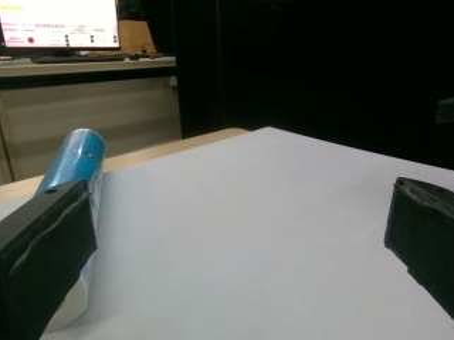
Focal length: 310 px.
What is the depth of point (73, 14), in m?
1.32
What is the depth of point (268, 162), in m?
0.50
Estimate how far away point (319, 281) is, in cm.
25.2
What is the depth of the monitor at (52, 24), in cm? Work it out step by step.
Physical span ≈ 47.6 cm
Endpoints: (0, 24), (118, 24)
Span in the image = 118 - 0 = 118 px
Distance = focal length * physical span / span in the image = 310 * 47.6 / 118 = 125.1 cm
